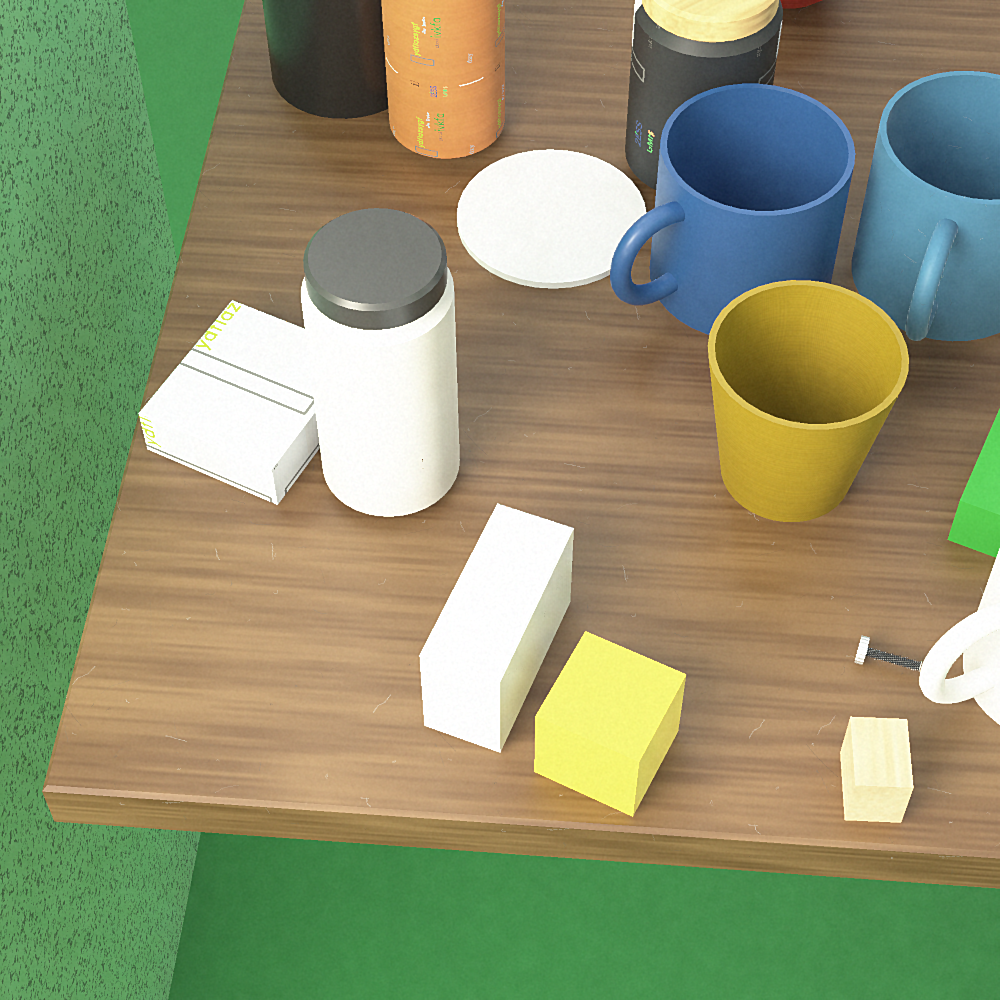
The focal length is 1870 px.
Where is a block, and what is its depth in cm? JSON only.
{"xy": [876, 769], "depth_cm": 73.0}
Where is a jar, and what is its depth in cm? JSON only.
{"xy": [382, 360], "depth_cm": 75.1}
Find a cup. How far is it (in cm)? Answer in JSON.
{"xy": [800, 379], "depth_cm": 85.2}
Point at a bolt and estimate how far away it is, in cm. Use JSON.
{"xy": [883, 656], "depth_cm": 78.6}
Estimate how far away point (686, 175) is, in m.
0.92
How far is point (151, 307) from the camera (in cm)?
131.7
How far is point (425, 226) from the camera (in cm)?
75.7
